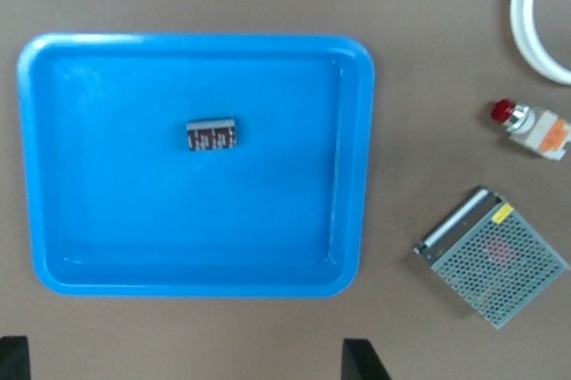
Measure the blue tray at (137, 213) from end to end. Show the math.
Real size ≈ 33.4 cm
Endpoints: (27, 164), (365, 167)
Size in pixels = √((365 - 27)² + (167 - 164)²) = 338 px
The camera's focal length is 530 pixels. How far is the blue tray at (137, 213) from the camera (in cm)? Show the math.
Depth = focal length · real size / size in pixels = 530 · 33.4 / 338 = 52.4 cm
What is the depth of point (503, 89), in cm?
53.1
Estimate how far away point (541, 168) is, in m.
0.55
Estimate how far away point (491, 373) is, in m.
0.61
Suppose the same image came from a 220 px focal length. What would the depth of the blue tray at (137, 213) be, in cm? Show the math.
Depth = focal length · real size / size in pixels = 220 · 33.4 / 338 = 21.7 cm
